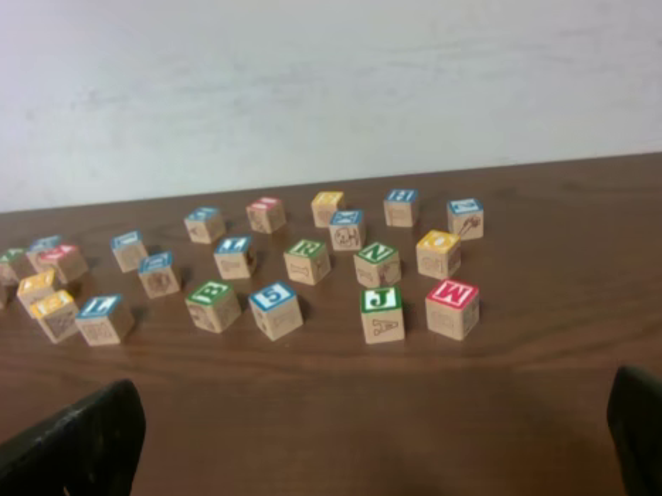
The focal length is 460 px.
[request] Are the camera and the surface at (65, 343) separated by more than 100 centimetres? Reply YES or NO.
[reply] NO
[request] How far is the surface at (355, 173) from where the picture was taken? (in cm) Digits only.
[reply] 61.3
[request] For the log: distance between the surface at (355, 173) and the surface at (65, 343)? (in cm) Digits only.
[reply] 37.6
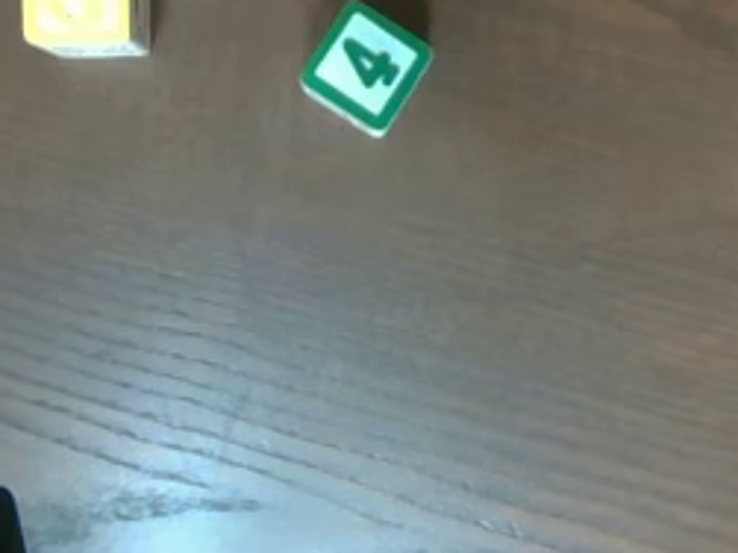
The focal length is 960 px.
[request] Are the camera and the surface at (604, 257) separated by more than 56 centimetres? Reply YES or NO.
[reply] NO
[request] How far is the surface at (342, 269) from where the picture was taken? (in cm) Digits only.
[reply] 31.5
[request] For the log: distance between the surface at (342, 269) and the surface at (539, 430)? (in cm) Digits only.
[reply] 8.5
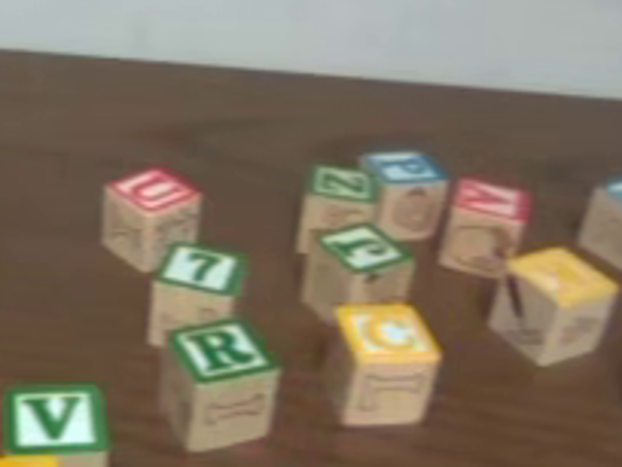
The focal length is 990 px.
[request] Are the camera and the surface at (571, 291) separated by more than 20 centimetres? Reply YES or NO.
[reply] YES
[request] How far is the surface at (96, 102) from where the picture was taken? (in cm) Digits only.
[reply] 54.6
[request] For the log: distance between the surface at (608, 373) and the surface at (239, 141)? (in cm) Digits only.
[reply] 21.4
